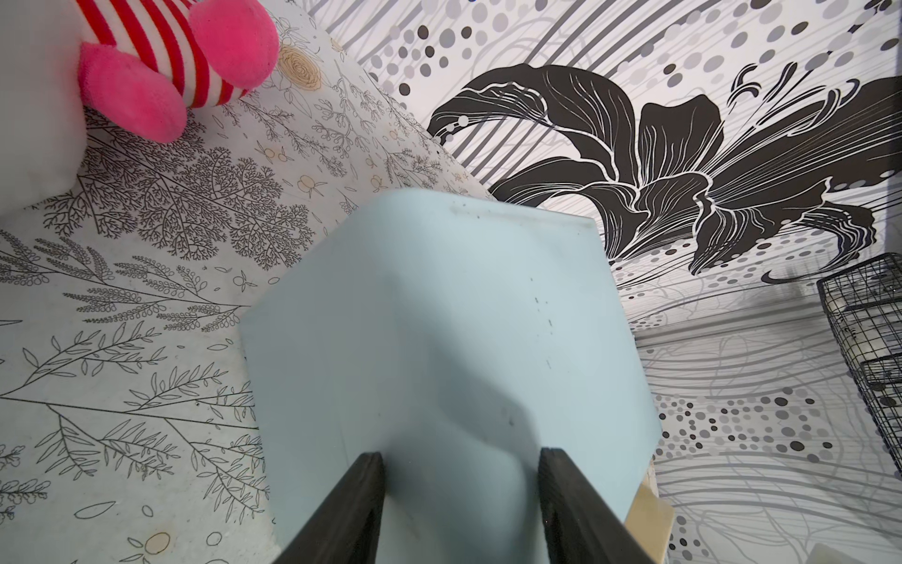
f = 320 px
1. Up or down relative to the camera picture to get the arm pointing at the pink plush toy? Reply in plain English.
Up, toward the pink plush toy.
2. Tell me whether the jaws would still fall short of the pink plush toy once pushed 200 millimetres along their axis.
nope
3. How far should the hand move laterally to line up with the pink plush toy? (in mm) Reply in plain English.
For the pink plush toy: 141 millimetres to the left.
